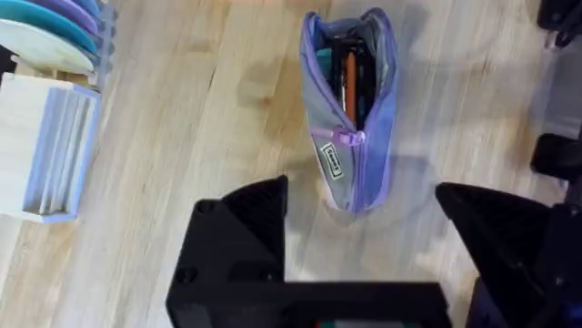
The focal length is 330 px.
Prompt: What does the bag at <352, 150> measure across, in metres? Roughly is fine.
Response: about 0.09 m

